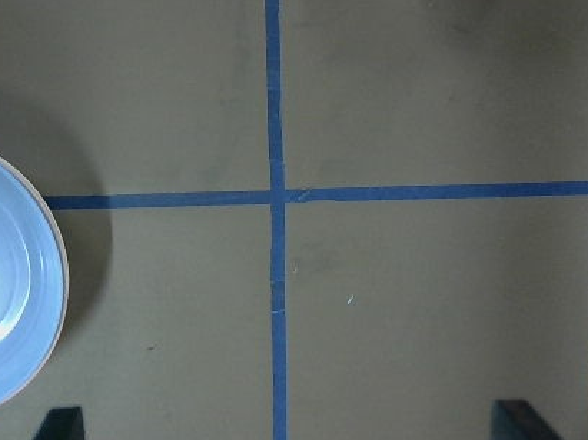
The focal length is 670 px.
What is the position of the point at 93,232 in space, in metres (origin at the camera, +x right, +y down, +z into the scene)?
(-0.143, 0.009, 0.468)

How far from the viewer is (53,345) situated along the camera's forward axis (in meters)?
0.45

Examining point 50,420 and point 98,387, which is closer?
point 50,420

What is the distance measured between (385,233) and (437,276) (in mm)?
49

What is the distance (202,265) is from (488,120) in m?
0.23

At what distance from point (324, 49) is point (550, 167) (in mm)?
183

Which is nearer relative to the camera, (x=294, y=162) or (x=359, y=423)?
(x=294, y=162)

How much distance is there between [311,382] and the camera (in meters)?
0.50

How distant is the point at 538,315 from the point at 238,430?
235 mm

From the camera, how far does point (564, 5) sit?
474mm

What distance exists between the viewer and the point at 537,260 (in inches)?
19.72

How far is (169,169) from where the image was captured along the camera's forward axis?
0.47 m

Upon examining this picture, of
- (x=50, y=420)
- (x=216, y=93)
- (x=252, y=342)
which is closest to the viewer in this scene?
(x=50, y=420)

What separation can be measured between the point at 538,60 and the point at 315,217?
0.629ft

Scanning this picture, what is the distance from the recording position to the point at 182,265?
47.8cm

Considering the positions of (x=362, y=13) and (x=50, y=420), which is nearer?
(x=50, y=420)

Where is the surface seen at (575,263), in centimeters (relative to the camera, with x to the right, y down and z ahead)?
(20.3, 3.1, 50.4)

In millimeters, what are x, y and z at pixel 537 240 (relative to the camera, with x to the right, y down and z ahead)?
(174, 14, 499)

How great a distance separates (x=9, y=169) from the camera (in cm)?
42.9

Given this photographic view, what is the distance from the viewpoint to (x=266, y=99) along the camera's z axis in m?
0.47

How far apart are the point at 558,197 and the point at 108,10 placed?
1.136 ft

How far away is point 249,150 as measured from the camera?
47.0 centimetres

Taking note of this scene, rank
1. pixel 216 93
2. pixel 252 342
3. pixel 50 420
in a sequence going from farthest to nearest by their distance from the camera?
pixel 252 342
pixel 216 93
pixel 50 420
